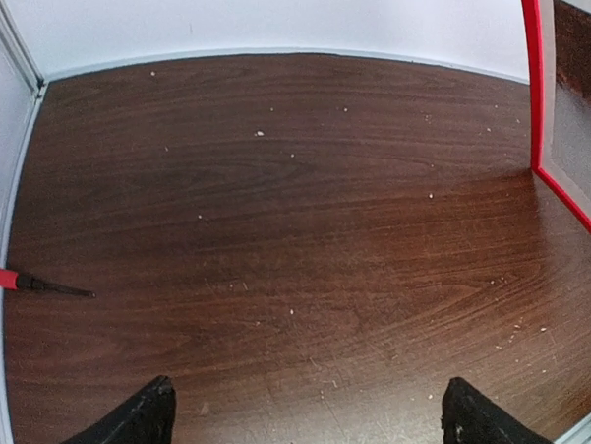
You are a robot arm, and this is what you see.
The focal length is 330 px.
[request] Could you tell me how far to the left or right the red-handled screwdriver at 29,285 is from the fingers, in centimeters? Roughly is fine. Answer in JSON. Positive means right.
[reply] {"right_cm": -34}
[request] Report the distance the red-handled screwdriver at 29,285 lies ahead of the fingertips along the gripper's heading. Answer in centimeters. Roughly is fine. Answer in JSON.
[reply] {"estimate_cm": 18}
